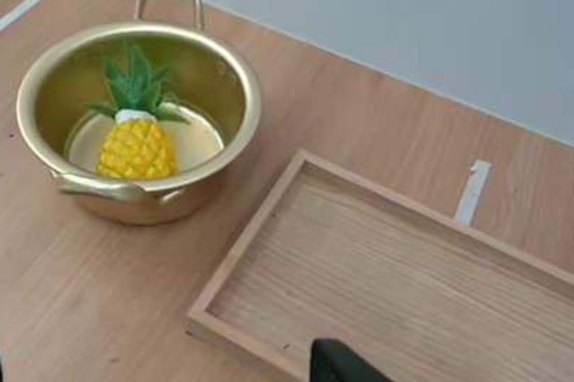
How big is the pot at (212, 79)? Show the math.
Physical span ≈ 16.0 cm
Opposite edges: (85, 30), (207, 202)
Span in the image = √((207 - 85)² + (202 - 30)²) = 211 px
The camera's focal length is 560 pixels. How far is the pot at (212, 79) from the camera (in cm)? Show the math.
Distance from the camera = focal length · physical span / span in the image = 560 · 16.0 / 211 = 42.5 cm
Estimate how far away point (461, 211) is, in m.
0.422
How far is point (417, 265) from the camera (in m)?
0.383
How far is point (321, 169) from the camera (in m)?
0.412
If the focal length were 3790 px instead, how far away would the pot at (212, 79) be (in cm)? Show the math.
Distance from the camera = focal length · physical span / span in the image = 3790 · 16.0 / 211 = 287.4 cm
